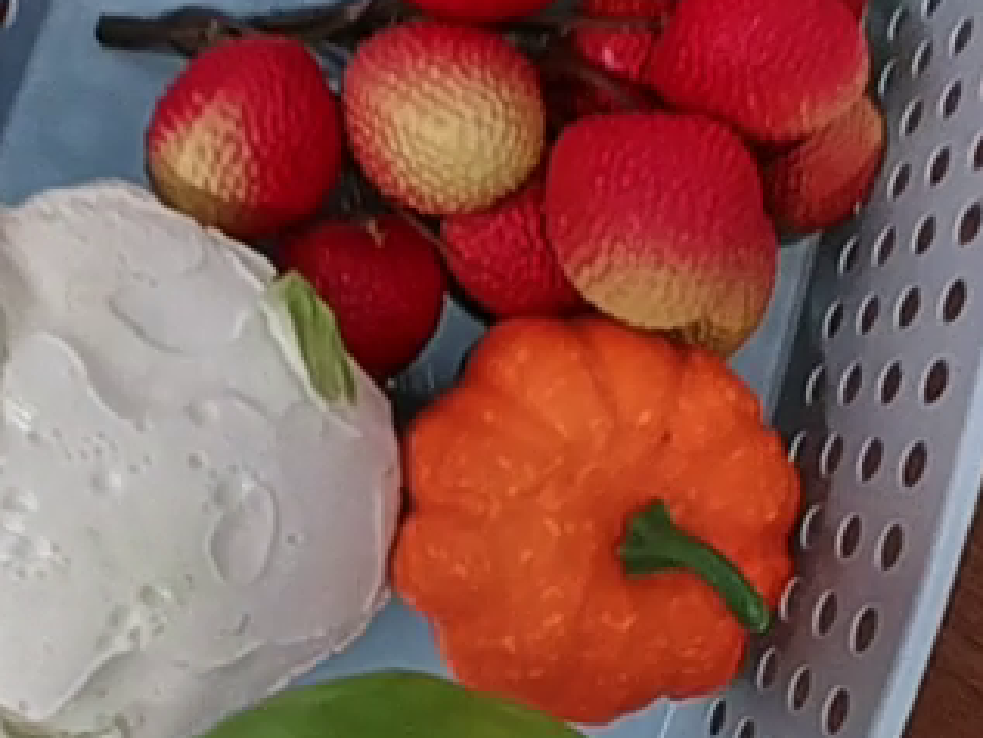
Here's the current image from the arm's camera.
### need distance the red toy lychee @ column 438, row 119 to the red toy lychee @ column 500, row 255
The straight-line distance between the red toy lychee @ column 438, row 119 and the red toy lychee @ column 500, row 255 is 35 mm.

